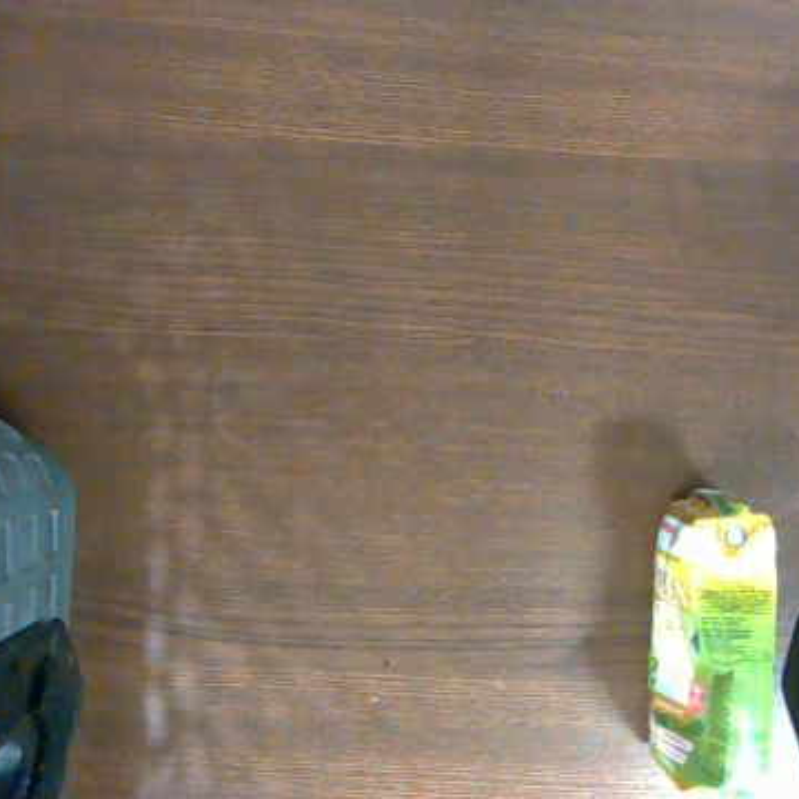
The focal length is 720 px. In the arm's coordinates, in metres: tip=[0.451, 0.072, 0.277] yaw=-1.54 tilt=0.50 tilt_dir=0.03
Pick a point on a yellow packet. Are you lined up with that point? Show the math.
Yellow packet: at (713, 595)
Where the gripper would land: (435, 489)
Gap right in the picture ≈ 0.127 m
Gap up in the picture ≈ -0.042 m
Picture right, in the arm's axes = (cos(yaw), sin(yaw)) = (cos(-1.54), sin(-1.54)) = (0.031, -1.000)
Picture up, in the arm's axes = (-sin(yaw), cos(yaw)) = (1.000, 0.031)
Move = gap right × picture right + gap up × picture up = 0.127 × (0.031, -1.000) + (-0.042) × (1.000, 0.031) = (-0.038, -0.128) m
Target = tip + move = (0.451, 0.072) + (-0.038, -0.128) = (0.413, -0.056) m
Length of the move = √((-0.038)² + (-0.128)²) = 0.134 m
Lined up (within 0.02 m)? 0.134 ≥ 0.02, so no
